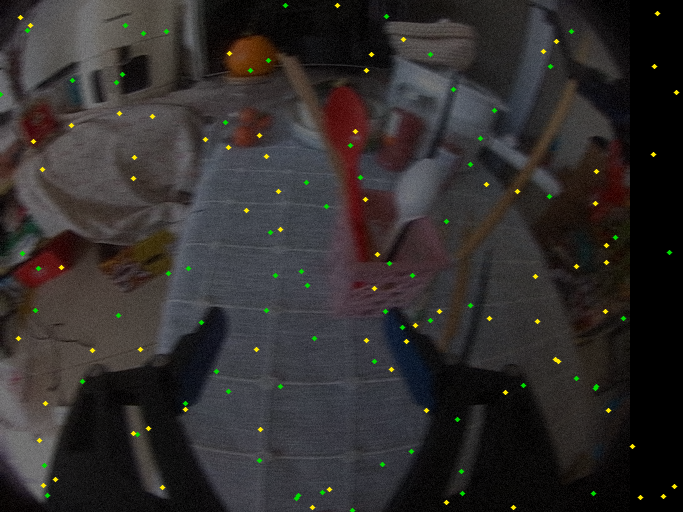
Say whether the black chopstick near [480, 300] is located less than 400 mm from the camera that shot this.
yes
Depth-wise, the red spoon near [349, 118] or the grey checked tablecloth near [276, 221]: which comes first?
Closer: the red spoon
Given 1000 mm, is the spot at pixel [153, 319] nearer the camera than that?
yes
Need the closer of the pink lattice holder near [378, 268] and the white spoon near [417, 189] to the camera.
The pink lattice holder is closer to the camera.
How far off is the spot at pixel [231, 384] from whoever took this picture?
178 mm from the camera.
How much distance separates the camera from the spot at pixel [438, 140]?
165 mm from the camera.
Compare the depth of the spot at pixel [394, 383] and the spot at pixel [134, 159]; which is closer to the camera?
The spot at pixel [394, 383] is nearer the lens.
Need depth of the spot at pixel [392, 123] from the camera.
320 mm from the camera.
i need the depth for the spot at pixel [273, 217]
It's about 292 mm away.
